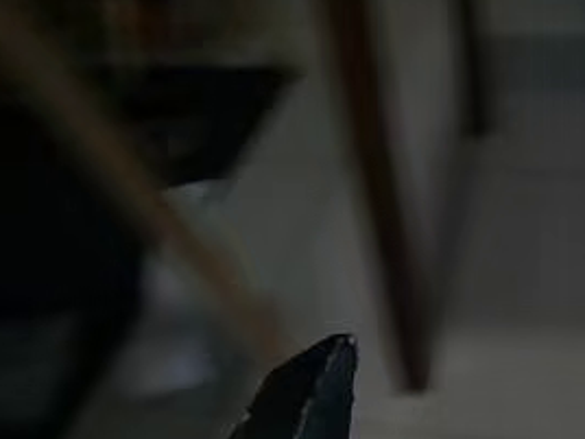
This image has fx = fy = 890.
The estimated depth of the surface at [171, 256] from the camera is 86.7 centimeters.
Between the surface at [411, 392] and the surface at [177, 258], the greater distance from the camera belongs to the surface at [411, 392].
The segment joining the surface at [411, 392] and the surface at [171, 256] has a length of 32.2 centimeters.
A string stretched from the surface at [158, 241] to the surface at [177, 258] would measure 2.5 centimeters.
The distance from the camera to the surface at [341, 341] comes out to 10.7 centimeters.
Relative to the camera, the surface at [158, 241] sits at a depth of 85.7 centimeters.
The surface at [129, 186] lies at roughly 82.4 centimeters from the camera.
